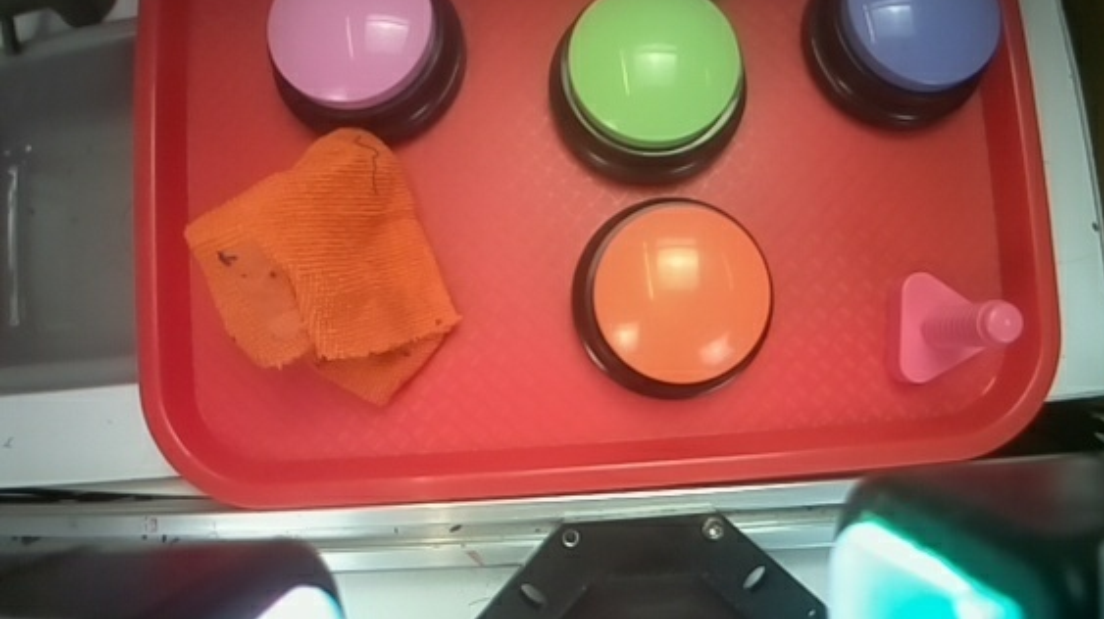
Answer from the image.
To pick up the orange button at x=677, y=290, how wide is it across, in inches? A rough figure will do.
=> About 3 inches.
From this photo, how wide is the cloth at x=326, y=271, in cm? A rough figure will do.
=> About 9 centimeters.
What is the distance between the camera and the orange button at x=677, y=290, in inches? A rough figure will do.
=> About 10 inches.
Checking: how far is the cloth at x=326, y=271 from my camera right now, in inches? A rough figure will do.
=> About 9 inches.
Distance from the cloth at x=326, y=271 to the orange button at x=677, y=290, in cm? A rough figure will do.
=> About 13 centimeters.
